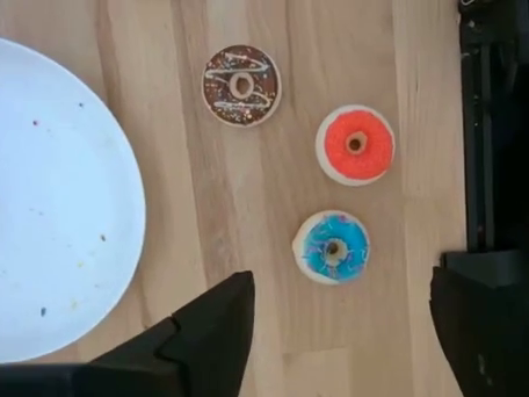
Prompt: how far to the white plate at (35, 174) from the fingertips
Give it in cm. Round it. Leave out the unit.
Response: 23

